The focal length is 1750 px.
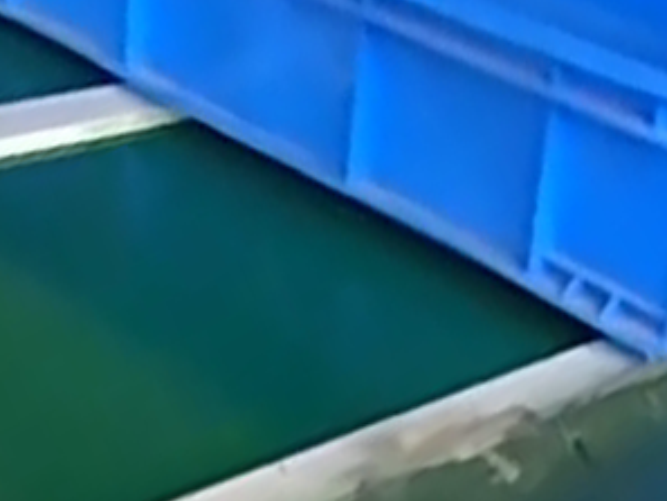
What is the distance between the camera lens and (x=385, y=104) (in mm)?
808

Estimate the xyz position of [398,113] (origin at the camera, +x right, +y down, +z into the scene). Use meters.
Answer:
(0.030, -0.063, 0.803)

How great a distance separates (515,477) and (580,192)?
14.9 cm

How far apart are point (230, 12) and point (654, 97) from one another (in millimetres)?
271

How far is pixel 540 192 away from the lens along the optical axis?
0.743 metres

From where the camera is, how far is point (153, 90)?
93.9 cm

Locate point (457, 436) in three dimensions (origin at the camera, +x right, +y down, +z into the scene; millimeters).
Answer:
(45, 67, 634)

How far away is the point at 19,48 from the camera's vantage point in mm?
1058

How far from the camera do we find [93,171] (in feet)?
3.321

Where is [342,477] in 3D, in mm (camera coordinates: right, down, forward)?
(3, 79, 610)

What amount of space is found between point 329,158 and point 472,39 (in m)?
0.125

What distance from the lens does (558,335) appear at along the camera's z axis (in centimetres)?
76.1

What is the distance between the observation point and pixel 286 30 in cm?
85.0

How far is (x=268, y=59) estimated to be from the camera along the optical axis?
87.0 centimetres

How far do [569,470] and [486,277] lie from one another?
0.161 m

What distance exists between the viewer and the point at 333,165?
0.847 metres
